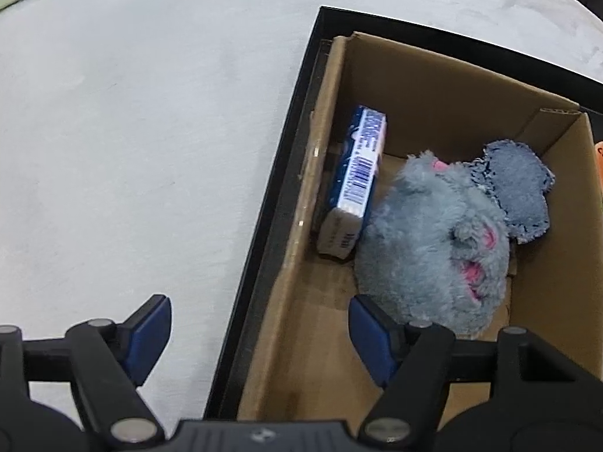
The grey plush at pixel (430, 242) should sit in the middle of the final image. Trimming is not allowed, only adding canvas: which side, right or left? right
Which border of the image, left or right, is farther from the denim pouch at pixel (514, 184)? left
